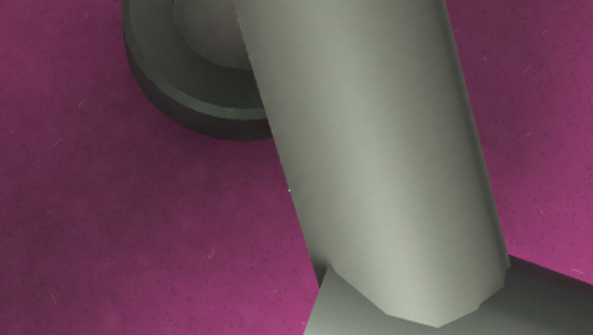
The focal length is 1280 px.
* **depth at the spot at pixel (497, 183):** 659 mm.
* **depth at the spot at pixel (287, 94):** 427 mm.
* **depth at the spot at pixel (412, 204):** 430 mm.
